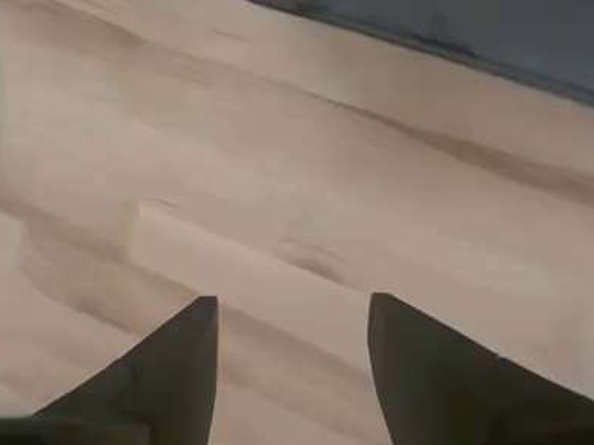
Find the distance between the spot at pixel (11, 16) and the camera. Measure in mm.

Approximately 285 mm.

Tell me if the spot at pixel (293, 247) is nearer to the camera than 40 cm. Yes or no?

Yes

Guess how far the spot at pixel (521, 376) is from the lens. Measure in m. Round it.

Somewhere near 0.07 m.

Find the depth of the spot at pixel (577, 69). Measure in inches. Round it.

About 9 in.

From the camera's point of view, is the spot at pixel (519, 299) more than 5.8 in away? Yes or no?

Yes

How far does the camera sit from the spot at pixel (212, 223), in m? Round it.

Its depth is about 0.29 m.

